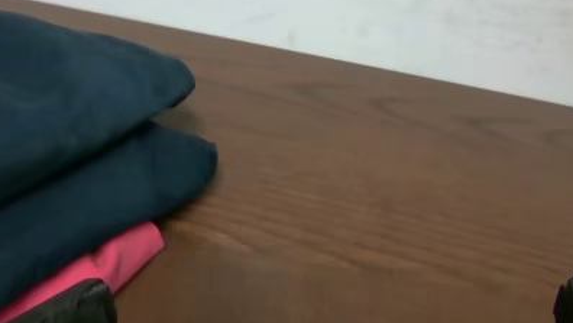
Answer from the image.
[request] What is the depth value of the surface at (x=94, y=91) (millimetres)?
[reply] It's about 295 mm away.
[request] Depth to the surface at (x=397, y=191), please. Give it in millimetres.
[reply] Depth: 401 mm.
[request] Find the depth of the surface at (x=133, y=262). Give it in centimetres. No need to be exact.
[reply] About 29 cm.
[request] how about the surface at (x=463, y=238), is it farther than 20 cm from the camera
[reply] Yes
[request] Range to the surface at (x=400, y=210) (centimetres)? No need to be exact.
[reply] Roughly 38 cm.
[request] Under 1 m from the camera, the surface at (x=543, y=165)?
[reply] Yes
